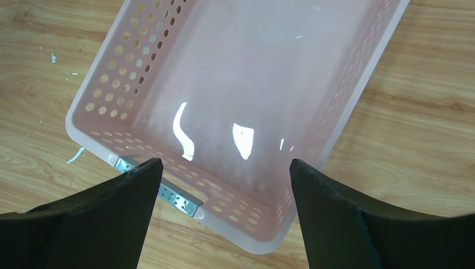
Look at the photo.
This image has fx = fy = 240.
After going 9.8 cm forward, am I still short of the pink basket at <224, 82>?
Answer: yes
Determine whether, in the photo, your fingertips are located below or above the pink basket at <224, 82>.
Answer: below
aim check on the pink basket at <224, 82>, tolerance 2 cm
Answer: no
